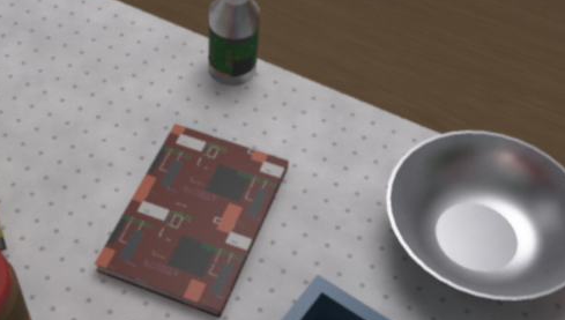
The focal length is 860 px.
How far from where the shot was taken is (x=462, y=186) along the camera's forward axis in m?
0.887

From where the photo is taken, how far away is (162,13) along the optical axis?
2388mm

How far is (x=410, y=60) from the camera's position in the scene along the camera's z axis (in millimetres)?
2342

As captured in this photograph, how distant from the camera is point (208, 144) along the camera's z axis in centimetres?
88.7

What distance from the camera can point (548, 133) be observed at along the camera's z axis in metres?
2.219

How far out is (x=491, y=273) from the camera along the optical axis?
0.831m

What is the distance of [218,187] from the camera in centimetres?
85.5

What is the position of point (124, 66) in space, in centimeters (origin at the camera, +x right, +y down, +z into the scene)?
(-17.8, -10.6, 96.5)

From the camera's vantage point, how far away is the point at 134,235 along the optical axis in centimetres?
81.4

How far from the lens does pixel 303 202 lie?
86.9 centimetres
